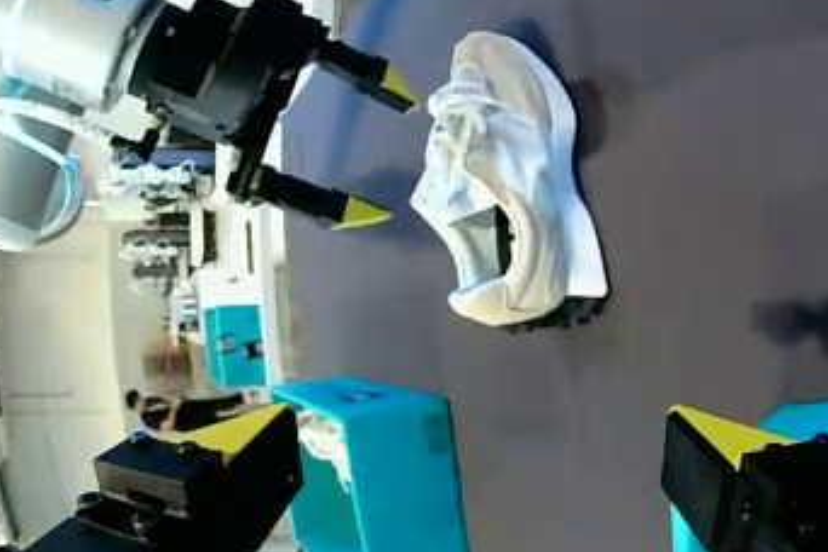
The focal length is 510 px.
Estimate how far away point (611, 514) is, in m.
0.394
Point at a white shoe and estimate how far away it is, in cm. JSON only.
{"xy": [512, 202], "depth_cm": 38.2}
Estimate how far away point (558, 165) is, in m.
0.423
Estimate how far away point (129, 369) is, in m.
6.050
